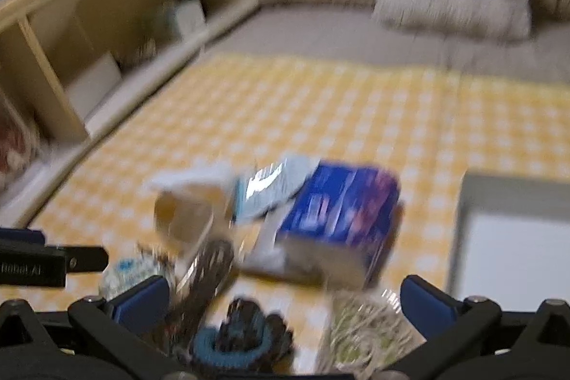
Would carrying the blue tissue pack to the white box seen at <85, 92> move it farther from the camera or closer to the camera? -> farther
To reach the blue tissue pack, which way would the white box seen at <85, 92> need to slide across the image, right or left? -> right
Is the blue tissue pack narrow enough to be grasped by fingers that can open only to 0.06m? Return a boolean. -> False
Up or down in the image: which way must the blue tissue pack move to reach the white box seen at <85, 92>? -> up
